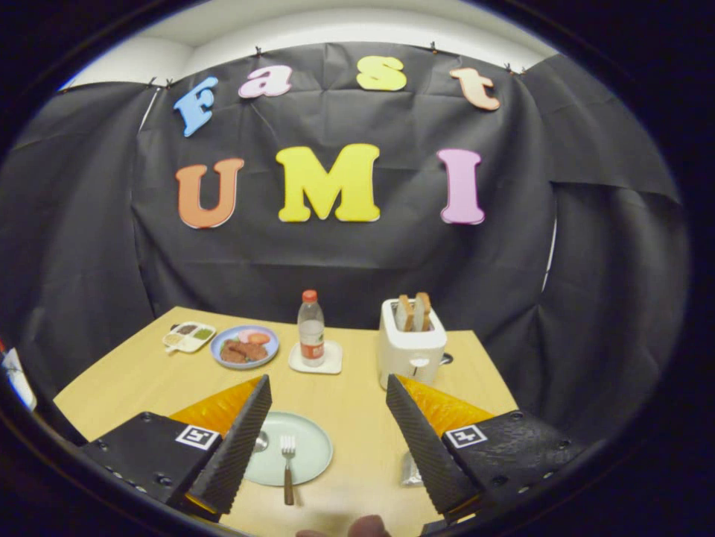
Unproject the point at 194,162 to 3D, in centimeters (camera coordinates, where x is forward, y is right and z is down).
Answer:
(71.3, -64.6, -50.5)

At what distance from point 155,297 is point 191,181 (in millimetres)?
639

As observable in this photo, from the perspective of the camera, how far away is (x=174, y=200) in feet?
2.435

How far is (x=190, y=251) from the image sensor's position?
0.789 meters

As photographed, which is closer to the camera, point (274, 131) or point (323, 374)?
point (323, 374)

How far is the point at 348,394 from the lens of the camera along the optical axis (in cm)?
46.2

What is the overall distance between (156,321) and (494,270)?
1266mm

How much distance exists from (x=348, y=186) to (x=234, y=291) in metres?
0.609

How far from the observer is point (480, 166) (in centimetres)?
69.1

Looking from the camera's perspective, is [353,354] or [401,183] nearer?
[353,354]

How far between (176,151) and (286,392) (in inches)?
44.55

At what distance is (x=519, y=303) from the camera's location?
78.1cm

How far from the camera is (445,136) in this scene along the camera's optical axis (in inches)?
26.97

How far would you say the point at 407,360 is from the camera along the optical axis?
0.427m

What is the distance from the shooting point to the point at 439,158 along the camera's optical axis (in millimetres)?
710

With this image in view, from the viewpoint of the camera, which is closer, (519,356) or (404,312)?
(404,312)

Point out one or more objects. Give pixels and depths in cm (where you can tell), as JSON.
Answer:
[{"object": "spoon", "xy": [260, 441]}, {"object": "white toaster", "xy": [411, 344], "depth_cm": 42.2}, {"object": "small divided tray", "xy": [188, 336], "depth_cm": 56.8}, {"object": "wire cutlery holder", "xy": [410, 470]}, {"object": "fork", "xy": [288, 468]}, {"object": "bottle", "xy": [311, 328], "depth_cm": 50.4}]

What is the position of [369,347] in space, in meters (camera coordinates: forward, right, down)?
(0.651, 0.039, 0.255)
